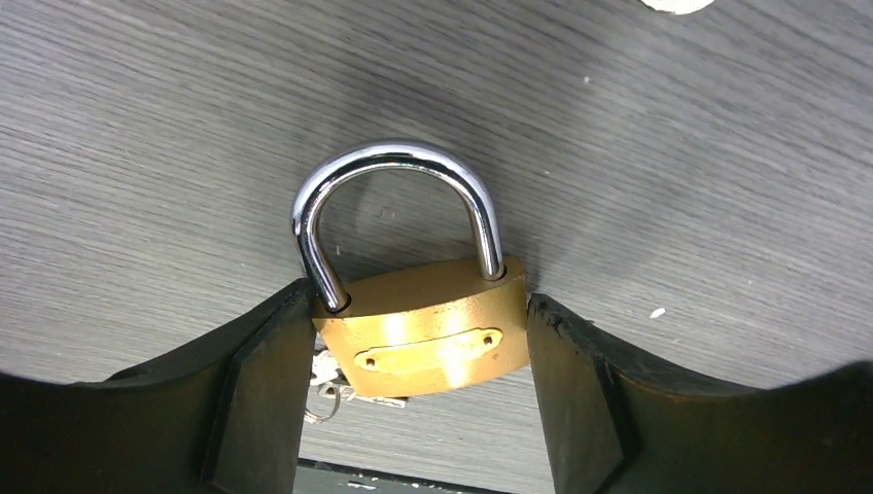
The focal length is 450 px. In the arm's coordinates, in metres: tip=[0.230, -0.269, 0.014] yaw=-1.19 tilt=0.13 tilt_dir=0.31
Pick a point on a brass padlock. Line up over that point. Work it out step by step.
Brass padlock: at (422, 326)
Where the gripper would land: (427, 302)
Error right in the picture ~ -0.001 m
Error up in the picture ~ 0.012 m, after correcting for the viewing angle (in raw pixels, the point is below the landing spot)
Picture right, in the arm's axes = (cos(yaw), sin(yaw)) = (cos(-1.19), sin(-1.19)) = (0.372, -0.928)
Picture up, in the arm's axes = (-sin(yaw), cos(yaw)) = (0.928, 0.372)
Move = error right * picture right + error up * picture up = -0.001 * (0.372, -0.928) + 0.012 * (0.928, 0.372) = (0.011, 0.005) m
Goal = tip + move = (0.230, -0.269) + (0.011, 0.005) = (0.241, -0.264) m
Length of the move = sqrt(0.011**2 + 0.005**2) = 0.012 m
Lined up already (within 0.02 m)? 0.012 < 0.02, so yes
